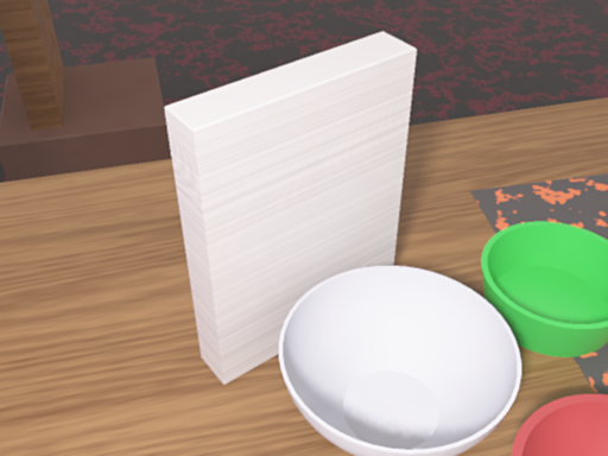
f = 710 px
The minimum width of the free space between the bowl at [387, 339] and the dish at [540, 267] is 27 mm.
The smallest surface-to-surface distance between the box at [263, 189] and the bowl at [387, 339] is 9 mm.
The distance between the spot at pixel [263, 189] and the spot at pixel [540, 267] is 199 mm.
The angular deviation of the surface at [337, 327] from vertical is 34 degrees.
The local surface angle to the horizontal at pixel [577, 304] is 0 degrees.
